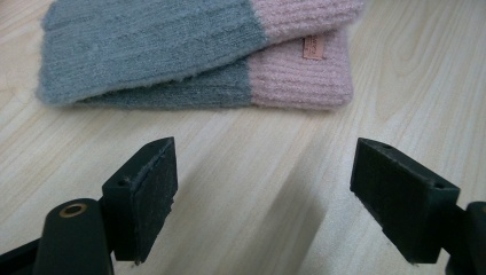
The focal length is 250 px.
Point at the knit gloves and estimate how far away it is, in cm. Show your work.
Position in the image: (194, 52)
Endpoints: (42, 55), (347, 55)
Apparent size = 347 - 42 = 305 px
True size ≈ 15.4 cm
Depth = focal length * true size / apparent size = 250 * 15.4 / 305 = 12.6 cm
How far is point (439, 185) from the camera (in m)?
0.063
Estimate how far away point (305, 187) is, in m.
0.120
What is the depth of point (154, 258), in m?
0.102
